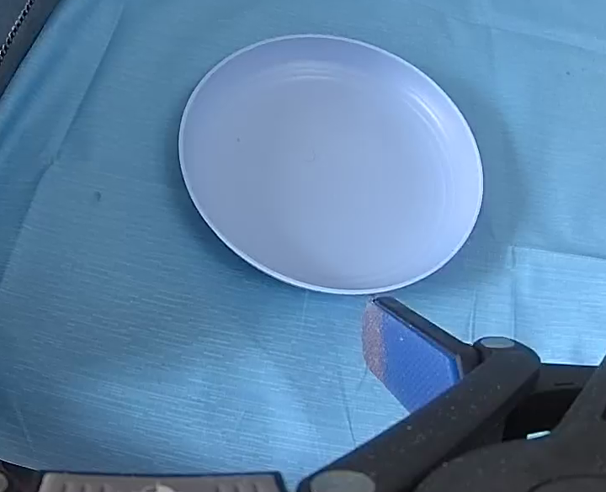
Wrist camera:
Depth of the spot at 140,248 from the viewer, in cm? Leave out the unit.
35.3

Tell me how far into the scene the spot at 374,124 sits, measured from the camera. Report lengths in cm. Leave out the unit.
41.4

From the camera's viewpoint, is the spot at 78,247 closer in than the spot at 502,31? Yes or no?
yes

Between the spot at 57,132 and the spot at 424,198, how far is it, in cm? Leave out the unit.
24.0

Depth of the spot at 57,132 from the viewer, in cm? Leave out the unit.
37.9

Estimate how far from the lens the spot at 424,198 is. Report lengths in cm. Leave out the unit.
39.3

